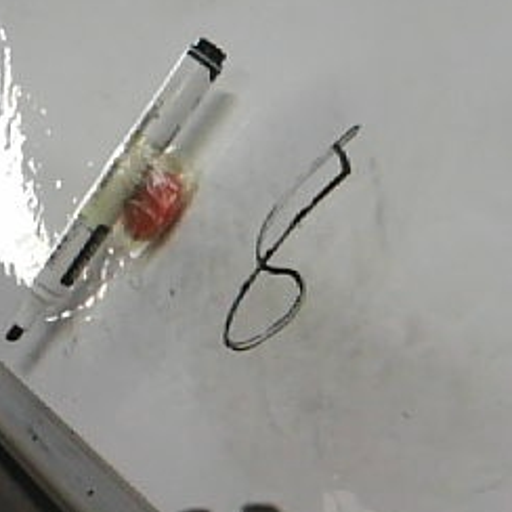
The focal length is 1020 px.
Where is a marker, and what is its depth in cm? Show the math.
Location: (196, 72)
Edge pixels: (12, 340), (212, 45)
Span in pixels = sqrt((212 - 12)^2 + (340 - 45)^2) = 356 px
True span: about 14.9 cm
Depth = focal length * true span / span in pixels = 1020 * 14.9 / 356 = 42.7 cm
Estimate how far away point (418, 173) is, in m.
0.326
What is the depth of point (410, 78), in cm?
34.7
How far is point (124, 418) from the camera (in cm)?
36.9
